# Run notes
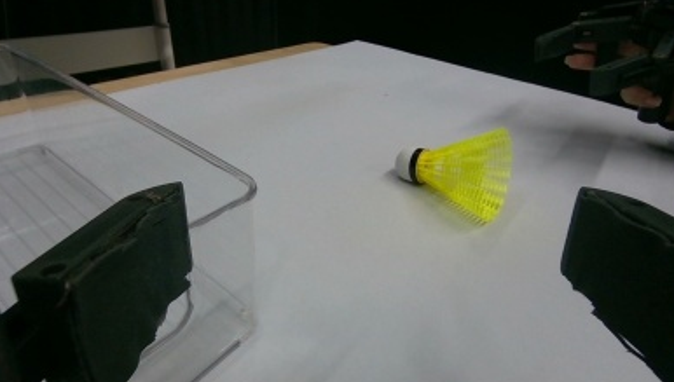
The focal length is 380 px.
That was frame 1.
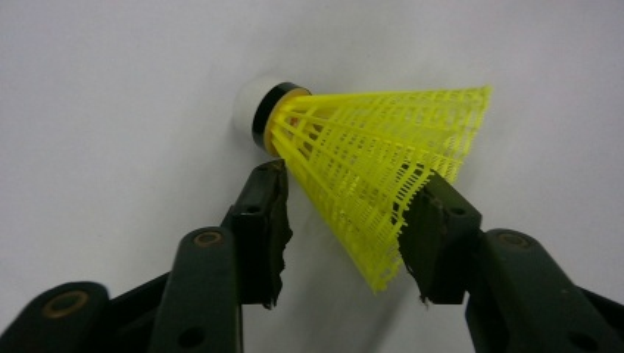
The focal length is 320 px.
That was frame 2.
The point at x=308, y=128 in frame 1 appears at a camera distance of 37 cm.
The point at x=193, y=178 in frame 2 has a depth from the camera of 14 cm.
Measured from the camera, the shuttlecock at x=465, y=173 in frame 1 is 26 cm away.
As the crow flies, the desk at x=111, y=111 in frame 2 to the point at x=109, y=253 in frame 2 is 6 cm.
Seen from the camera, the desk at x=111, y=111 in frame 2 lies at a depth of 14 cm.
